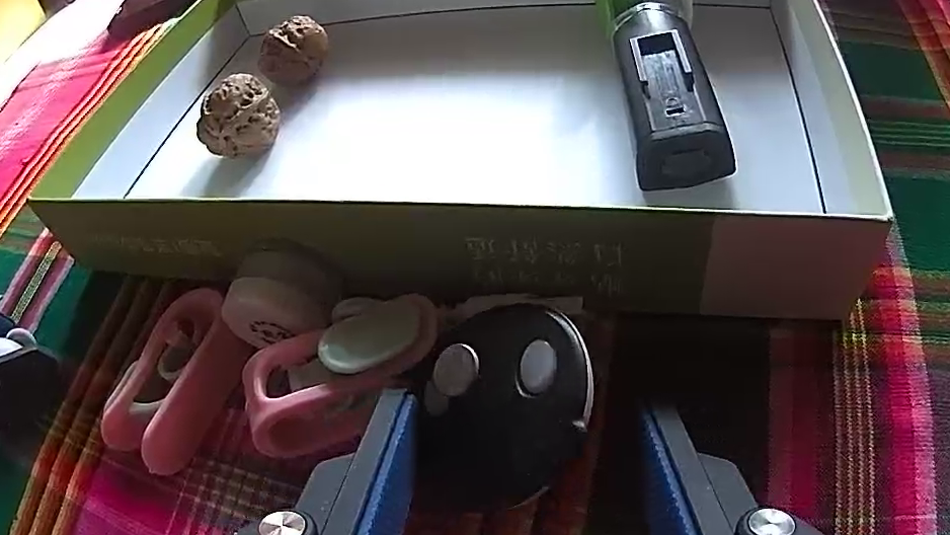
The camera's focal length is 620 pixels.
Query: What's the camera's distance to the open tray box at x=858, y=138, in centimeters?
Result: Roughly 12.4 centimeters.
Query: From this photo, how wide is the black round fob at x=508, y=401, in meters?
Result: Close to 0.031 meters.
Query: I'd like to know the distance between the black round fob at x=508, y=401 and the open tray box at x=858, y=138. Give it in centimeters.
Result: It's about 9.5 centimeters.
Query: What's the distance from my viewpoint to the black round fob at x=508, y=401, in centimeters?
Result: That's 10.5 centimeters.
